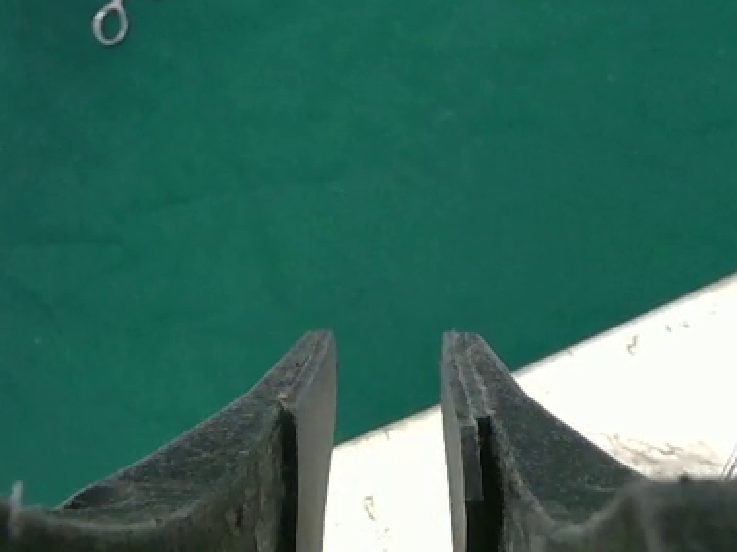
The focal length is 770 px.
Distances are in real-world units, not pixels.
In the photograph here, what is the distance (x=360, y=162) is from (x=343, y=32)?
0.251 ft

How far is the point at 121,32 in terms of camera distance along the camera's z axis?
1.601ft

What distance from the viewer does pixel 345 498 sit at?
386mm

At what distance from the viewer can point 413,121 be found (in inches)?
15.47

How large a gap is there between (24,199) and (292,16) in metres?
0.21

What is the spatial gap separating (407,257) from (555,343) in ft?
0.28

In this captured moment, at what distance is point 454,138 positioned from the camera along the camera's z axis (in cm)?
38.2

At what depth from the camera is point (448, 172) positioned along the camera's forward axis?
38.1 cm

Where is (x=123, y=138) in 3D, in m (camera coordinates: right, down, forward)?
(-0.149, -0.084, 0.476)

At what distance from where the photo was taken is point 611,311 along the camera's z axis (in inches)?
13.33

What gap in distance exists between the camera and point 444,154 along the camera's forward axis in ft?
1.26

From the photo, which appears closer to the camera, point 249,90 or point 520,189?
point 520,189

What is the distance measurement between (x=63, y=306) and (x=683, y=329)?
1.165ft

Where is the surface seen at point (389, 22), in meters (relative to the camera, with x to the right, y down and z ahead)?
(0.012, -0.136, 0.406)

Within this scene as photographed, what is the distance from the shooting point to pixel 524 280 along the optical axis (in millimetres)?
358

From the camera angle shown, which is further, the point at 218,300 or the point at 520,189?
the point at 218,300

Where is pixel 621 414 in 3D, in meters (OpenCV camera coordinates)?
(0.112, 0.062, 0.334)

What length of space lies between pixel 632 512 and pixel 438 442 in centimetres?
34.2

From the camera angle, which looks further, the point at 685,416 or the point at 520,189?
the point at 520,189

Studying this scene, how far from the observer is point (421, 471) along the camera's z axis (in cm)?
37.1

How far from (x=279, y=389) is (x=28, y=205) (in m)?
0.45

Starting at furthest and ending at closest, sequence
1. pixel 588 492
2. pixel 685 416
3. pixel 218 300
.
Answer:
pixel 218 300
pixel 685 416
pixel 588 492

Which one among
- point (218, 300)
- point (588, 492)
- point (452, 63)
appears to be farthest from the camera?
point (218, 300)
